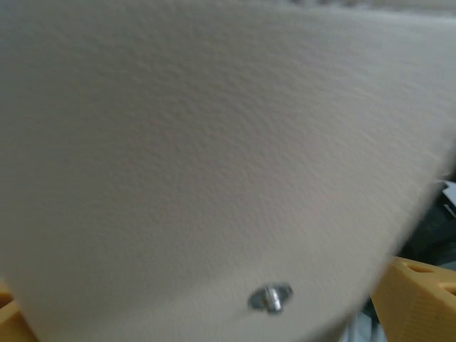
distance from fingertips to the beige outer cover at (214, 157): 55 millimeters
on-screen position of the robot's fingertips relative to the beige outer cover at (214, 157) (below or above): below
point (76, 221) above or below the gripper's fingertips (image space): above
